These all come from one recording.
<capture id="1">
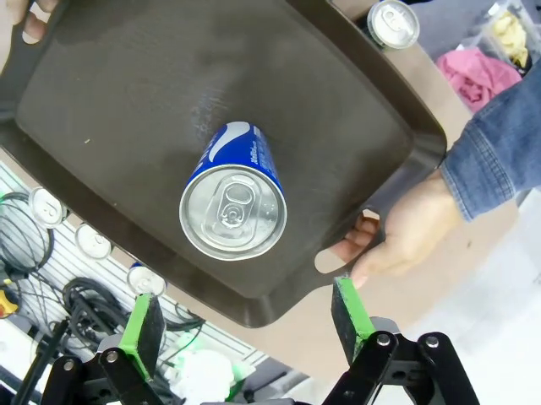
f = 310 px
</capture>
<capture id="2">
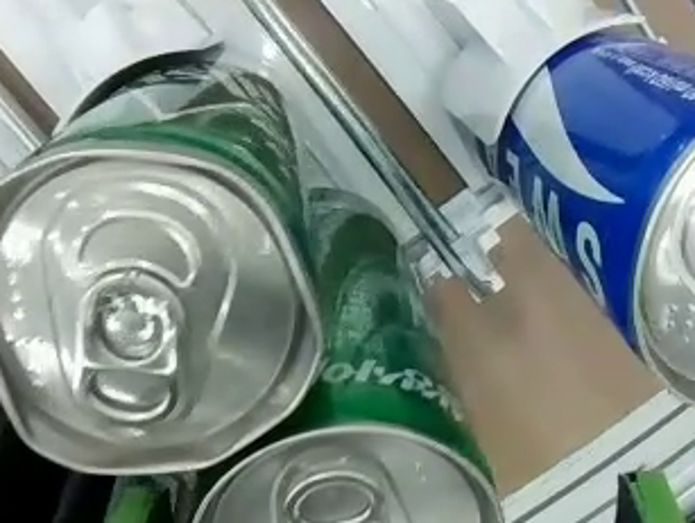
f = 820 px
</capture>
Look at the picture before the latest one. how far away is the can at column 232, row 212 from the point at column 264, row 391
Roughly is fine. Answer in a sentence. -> The real-world distance between the point at column 264, row 391 and the can at column 232, row 212 is approximately 221 centimetres.
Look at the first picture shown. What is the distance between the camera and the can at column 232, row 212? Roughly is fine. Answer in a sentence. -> Judging by eye, the can at column 232, row 212 is 20 centimetres from the camera.
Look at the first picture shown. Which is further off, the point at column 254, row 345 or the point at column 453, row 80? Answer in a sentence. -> Ranking the point at column 254, row 345 and the point at column 453, row 80 by depth, the farther comes out as the point at column 453, row 80.
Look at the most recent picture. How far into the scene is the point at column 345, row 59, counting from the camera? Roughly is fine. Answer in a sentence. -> Seen from the camera, the point at column 345, row 59 lies at a depth of 23 centimetres.
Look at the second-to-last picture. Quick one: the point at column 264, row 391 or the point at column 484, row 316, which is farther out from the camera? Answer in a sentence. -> Of the point at column 484, row 316 and the point at column 264, row 391, the more distant from the viewpoint is the point at column 264, row 391.
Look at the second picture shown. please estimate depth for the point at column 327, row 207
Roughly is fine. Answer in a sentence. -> In camera coordinates, the point at column 327, row 207 has a depth of 22 centimetres.
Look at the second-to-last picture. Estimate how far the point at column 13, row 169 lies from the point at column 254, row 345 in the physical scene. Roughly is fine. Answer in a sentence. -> In the real scene, the point at column 254, row 345 and the point at column 13, row 169 are separated by 58 centimetres, point to point.
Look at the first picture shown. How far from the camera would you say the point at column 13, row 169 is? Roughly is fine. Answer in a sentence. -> The depth of the point at column 13, row 169 is 41 centimetres.
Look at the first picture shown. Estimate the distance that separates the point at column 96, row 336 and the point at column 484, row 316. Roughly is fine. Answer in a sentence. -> A straight line from the point at column 96, row 336 to the point at column 484, row 316 would be 180 centimetres long.
